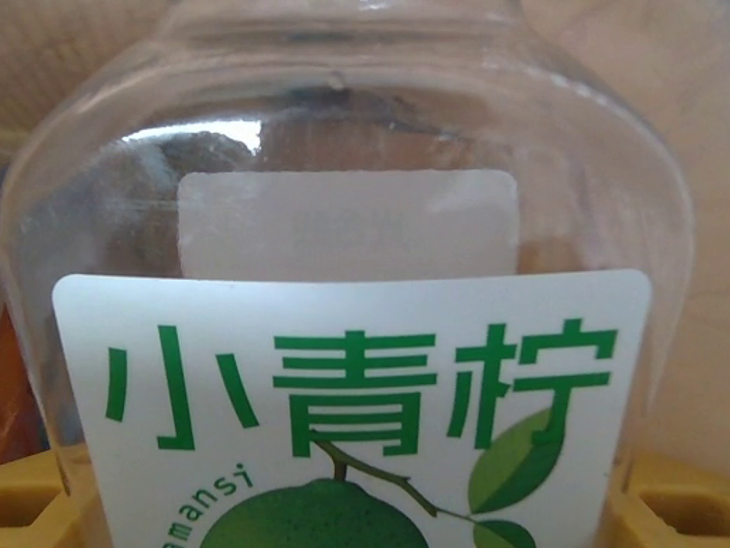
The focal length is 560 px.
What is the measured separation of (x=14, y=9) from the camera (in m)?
0.220

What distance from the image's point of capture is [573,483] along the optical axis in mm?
59

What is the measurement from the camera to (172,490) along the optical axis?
0.185 ft

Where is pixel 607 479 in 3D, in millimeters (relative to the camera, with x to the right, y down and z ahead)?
(26, 22, 60)

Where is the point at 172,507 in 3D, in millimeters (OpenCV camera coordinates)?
(-20, 24, 57)

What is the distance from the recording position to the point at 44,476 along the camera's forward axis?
0.238 ft

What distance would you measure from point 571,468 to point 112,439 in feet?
0.153

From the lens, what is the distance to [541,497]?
2.31 inches

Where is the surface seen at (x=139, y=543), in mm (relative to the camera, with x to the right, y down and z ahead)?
(-24, 29, 60)

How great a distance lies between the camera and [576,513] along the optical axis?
61mm

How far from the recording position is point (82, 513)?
0.205 ft

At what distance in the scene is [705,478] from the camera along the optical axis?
0.244ft

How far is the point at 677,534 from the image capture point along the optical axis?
0.205 ft
